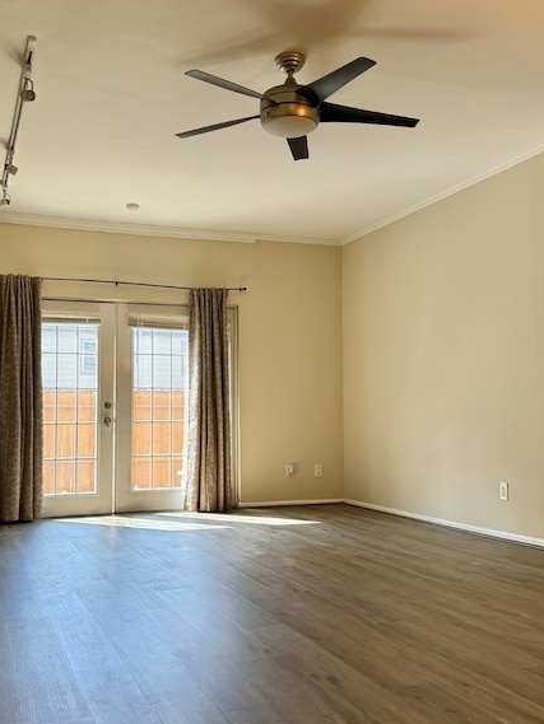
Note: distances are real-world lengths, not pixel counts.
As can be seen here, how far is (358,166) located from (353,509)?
3.45 meters

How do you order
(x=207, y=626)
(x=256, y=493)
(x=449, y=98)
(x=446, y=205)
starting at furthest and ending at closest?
(x=256, y=493), (x=446, y=205), (x=449, y=98), (x=207, y=626)

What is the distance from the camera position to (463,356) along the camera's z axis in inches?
237

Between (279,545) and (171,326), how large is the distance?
2.87 m

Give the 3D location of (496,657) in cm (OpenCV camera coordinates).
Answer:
(85, 113, 282)

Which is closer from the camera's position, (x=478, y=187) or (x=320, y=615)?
(x=320, y=615)

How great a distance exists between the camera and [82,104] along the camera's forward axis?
171 inches

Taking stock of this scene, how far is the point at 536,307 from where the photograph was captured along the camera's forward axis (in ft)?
17.2

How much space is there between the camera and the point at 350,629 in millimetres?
3171

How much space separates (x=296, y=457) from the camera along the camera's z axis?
7.73m

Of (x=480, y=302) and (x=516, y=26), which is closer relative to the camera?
(x=516, y=26)

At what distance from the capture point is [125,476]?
7.04 meters

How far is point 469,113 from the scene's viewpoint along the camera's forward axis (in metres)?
4.62

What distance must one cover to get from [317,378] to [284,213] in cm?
191

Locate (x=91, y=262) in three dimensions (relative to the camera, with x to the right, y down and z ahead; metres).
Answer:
(-1.76, -0.96, 7.03)

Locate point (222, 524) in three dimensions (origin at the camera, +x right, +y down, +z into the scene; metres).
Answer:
(-0.43, 1.40, 6.25)

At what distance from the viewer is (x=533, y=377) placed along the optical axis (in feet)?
17.3

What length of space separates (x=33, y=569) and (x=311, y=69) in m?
3.34

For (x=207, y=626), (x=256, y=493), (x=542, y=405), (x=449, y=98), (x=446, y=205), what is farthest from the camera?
(x=256, y=493)

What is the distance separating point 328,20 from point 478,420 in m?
3.41

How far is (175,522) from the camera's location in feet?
21.0

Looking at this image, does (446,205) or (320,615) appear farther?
(446,205)

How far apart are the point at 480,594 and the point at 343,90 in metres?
2.85
